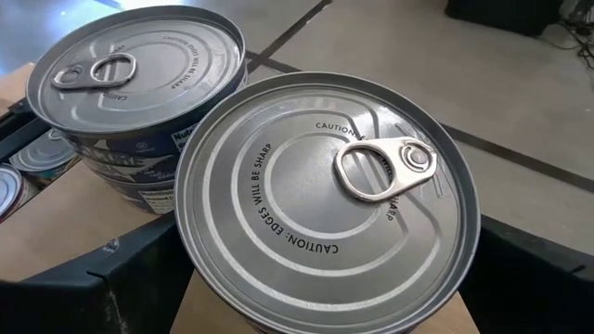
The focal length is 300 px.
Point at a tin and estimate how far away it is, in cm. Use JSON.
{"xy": [327, 204], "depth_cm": 8.4}
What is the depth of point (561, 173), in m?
1.345
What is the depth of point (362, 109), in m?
0.101
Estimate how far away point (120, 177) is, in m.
0.120
